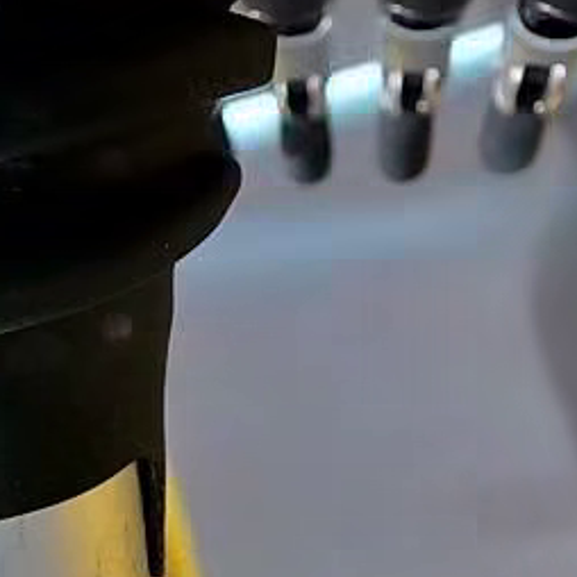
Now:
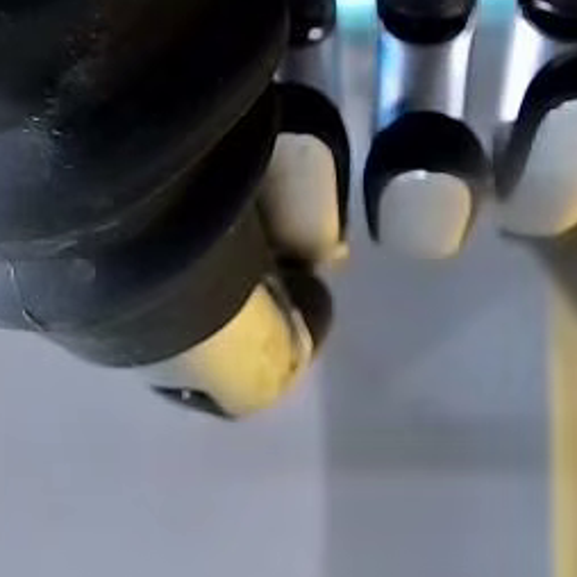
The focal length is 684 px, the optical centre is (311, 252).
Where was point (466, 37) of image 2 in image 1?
moved
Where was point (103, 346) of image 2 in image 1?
on the gripper
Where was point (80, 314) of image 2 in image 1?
on the gripper
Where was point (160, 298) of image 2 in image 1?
on the gripper
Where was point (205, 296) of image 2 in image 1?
on the gripper
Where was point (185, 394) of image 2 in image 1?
on the gripper
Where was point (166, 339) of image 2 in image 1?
on the gripper
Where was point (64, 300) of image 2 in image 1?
on the gripper
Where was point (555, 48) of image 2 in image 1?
on the gripper
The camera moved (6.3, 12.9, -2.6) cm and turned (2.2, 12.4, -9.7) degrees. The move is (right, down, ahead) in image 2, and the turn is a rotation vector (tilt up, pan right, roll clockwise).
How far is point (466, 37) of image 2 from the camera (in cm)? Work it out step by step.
In image 1: it moved, so can't triangulate
Depth by eye ≈ 10.9 cm
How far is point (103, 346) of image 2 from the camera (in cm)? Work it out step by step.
In image 1: it moves with the camera, so can't triangulate
Depth by eye ≈ 8.2 cm
